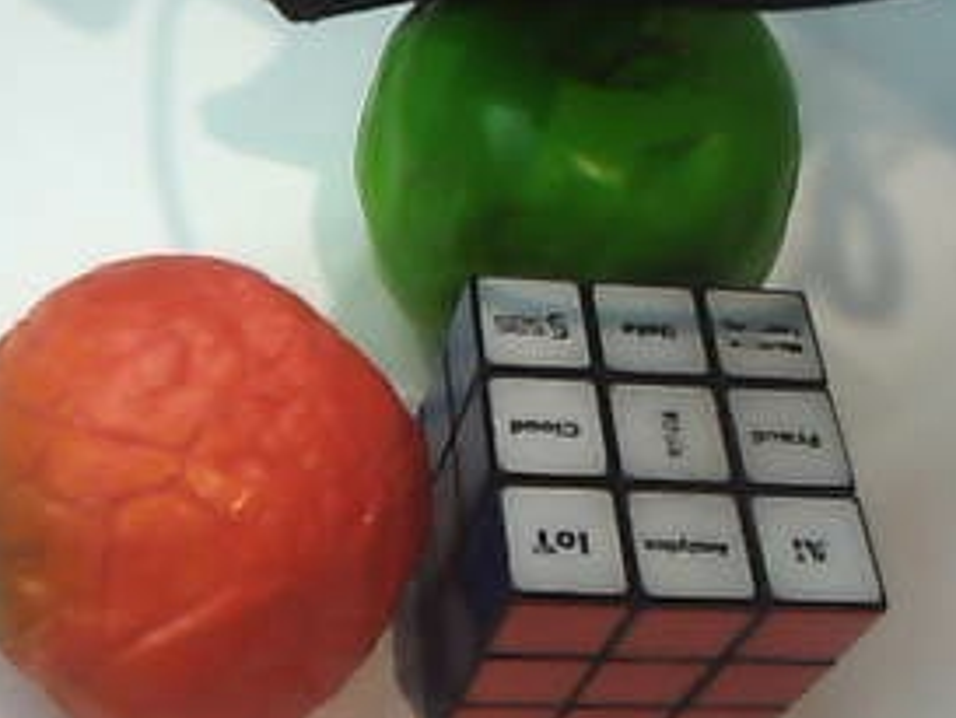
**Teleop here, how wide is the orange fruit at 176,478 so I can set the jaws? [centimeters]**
6.9 cm

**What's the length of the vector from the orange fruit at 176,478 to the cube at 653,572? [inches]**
2.7 in

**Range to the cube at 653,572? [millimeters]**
226 mm

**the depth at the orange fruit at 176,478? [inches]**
8.3 in

